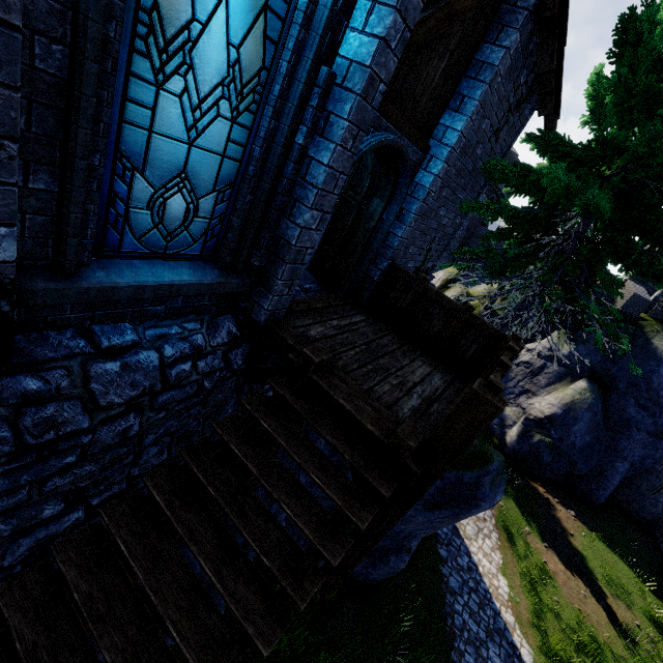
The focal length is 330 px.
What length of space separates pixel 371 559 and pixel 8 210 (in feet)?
33.6

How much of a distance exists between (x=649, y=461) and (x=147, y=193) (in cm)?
2816

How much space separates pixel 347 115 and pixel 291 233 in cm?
138

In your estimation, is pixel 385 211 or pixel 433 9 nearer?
pixel 433 9

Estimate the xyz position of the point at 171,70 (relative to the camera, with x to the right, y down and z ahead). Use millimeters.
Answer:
(-1209, -1968, 2504)

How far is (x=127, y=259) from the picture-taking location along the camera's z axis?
3.14 m

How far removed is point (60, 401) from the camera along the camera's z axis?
9.29 ft

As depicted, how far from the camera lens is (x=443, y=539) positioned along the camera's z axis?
13234mm

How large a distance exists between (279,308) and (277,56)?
108 inches

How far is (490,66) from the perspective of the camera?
5203 millimetres

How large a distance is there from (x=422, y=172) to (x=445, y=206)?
2.83 m

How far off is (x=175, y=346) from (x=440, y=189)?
6.65 m

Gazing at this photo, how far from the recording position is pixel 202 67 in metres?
2.64

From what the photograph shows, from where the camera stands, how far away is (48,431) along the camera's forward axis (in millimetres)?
2801

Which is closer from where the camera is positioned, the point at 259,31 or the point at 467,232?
the point at 259,31

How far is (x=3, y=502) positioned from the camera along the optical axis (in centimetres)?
278

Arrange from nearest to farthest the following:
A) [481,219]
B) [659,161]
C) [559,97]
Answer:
[659,161], [559,97], [481,219]

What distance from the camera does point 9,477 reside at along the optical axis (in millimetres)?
2699

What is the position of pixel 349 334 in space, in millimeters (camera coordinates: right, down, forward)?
(310, 44, 5668)

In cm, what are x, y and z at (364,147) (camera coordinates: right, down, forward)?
(42, -238, 430)

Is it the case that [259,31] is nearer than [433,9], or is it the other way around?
[259,31]

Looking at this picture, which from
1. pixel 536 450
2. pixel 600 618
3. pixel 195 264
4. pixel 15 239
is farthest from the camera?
pixel 536 450

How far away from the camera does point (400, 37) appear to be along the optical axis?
10.9ft
